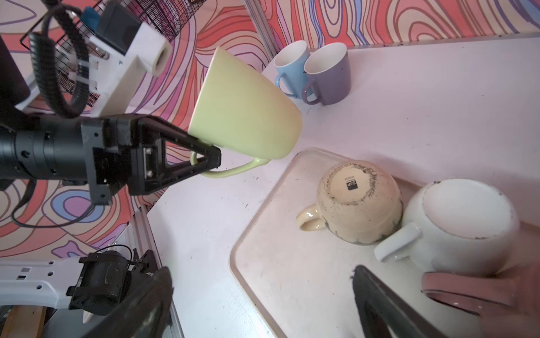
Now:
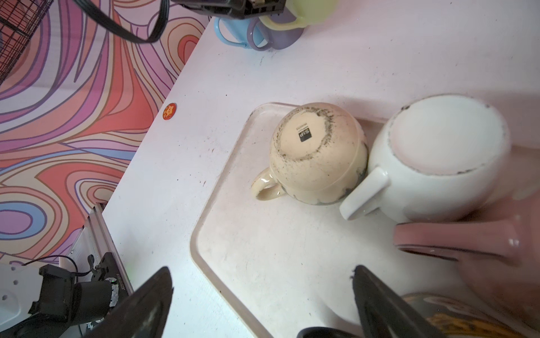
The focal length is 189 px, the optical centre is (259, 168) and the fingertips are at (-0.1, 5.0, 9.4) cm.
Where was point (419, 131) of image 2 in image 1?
[446, 202]
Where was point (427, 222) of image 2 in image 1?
[451, 273]
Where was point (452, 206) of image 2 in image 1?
[472, 264]
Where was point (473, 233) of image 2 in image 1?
[488, 286]
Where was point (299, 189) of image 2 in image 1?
[342, 227]
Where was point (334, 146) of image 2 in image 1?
[376, 199]
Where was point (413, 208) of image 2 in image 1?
[440, 261]
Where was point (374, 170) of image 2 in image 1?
[409, 224]
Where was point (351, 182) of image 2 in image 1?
[387, 229]
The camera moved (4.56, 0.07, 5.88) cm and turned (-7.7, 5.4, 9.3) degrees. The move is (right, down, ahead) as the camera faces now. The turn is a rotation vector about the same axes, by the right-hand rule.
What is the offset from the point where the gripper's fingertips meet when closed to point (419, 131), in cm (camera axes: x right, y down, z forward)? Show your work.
Match in image 1: (446, 202)
Lens distortion: small, but non-square pixels can throw off triangulation
Estimated depth ≈ 11.6 cm
Right of the camera ≈ 9.9 cm
Down from the camera ≈ -2.1 cm
Offset = (right, down, depth) - fingertips = (9.9, -2.1, 11.6) - (-0.1, 5.0, 9.4) = (10.0, -7.1, 2.2) cm
Between the fingers? no
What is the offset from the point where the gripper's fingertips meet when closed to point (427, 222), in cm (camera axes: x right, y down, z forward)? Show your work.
Match in image 1: (451, 273)
Lens distortion: small, but non-square pixels can throw off triangulation
Estimated depth ≈ 12.9 cm
Right of the camera ≈ 11.5 cm
Down from the camera ≈ 3.5 cm
Offset = (right, down, depth) - fingertips = (11.5, 3.5, 12.9) - (-0.1, 5.0, 9.4) = (11.6, -1.5, 3.5) cm
Between the fingers? no
